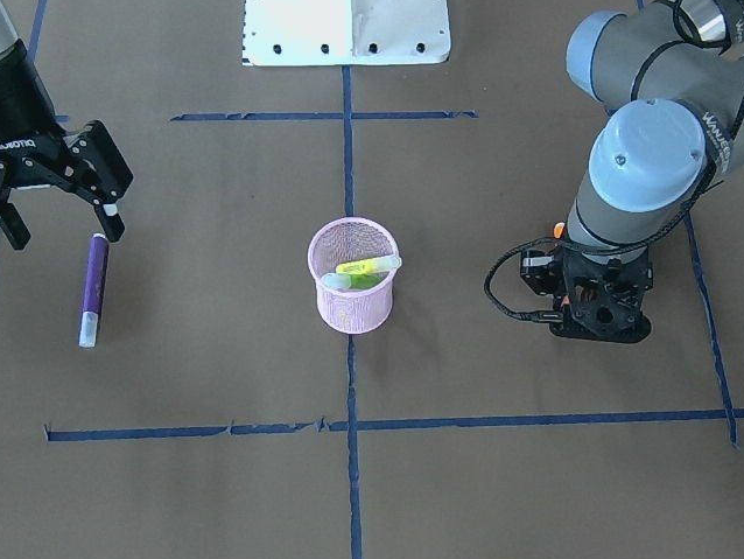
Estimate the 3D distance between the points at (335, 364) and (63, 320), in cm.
29.9
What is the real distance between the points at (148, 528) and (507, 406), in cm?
38.1
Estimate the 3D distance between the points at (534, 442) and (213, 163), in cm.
49.7
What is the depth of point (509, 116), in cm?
100.7
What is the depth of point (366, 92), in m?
1.013
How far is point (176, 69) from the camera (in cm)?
101.4
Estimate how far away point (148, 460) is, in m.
0.811
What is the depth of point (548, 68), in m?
1.042
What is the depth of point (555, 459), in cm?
82.7
